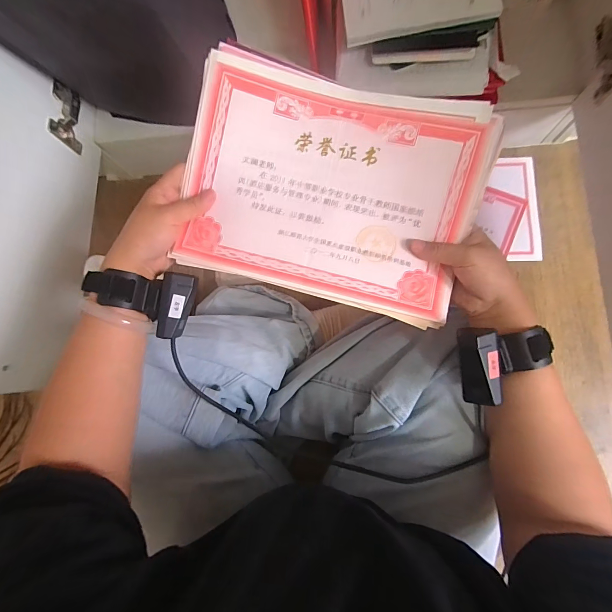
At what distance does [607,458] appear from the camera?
515 mm

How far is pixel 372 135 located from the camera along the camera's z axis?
349mm

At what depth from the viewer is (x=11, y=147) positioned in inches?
16.35

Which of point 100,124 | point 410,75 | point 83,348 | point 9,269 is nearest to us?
point 83,348

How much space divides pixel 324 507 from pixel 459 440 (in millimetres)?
162

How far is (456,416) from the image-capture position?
1.145 ft

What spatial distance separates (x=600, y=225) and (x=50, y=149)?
75.5 cm

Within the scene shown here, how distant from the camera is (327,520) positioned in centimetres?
26.2

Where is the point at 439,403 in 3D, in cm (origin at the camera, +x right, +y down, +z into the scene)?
(13.9, 10.1, 35.4)

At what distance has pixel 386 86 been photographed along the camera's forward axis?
0.478 meters

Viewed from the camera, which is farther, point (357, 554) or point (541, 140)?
point (541, 140)

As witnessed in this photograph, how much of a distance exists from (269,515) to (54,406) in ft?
0.680

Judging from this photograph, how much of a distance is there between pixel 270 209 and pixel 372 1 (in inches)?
13.06

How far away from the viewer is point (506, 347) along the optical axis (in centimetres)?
31.4

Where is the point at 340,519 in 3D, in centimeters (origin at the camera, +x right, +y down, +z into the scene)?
(2.6, 16.4, 26.3)

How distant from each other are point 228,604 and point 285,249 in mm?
278

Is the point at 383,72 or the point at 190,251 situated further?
the point at 383,72

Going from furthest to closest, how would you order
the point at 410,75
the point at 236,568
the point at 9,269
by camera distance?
the point at 410,75, the point at 9,269, the point at 236,568

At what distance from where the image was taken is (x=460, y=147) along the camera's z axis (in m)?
0.331

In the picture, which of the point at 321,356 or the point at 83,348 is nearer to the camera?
the point at 83,348

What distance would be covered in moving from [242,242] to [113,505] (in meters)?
0.251

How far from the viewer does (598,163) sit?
470 millimetres

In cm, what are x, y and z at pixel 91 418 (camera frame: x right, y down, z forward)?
(-19.1, 10.0, 30.3)
